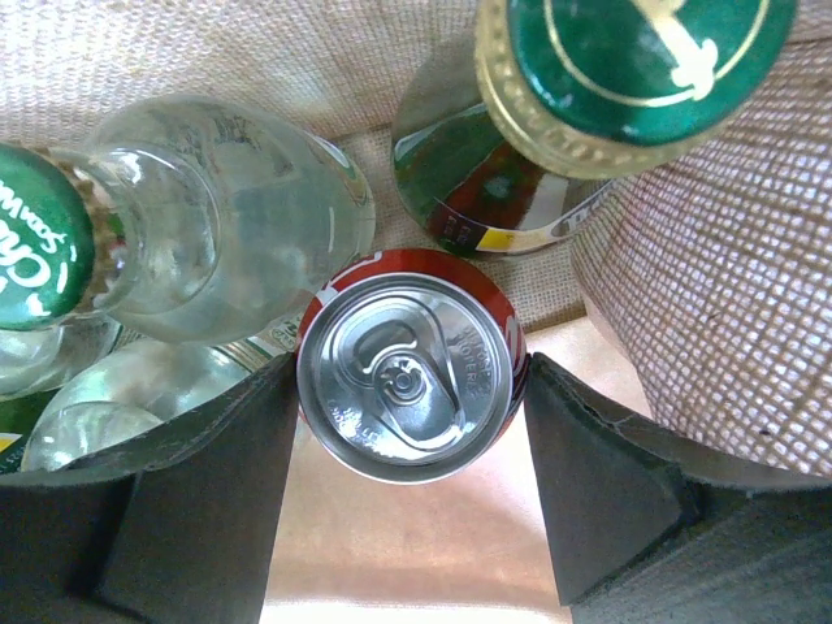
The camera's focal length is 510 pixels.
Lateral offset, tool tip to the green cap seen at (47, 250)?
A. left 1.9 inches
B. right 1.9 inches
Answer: A
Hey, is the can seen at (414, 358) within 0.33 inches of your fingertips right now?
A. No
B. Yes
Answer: A
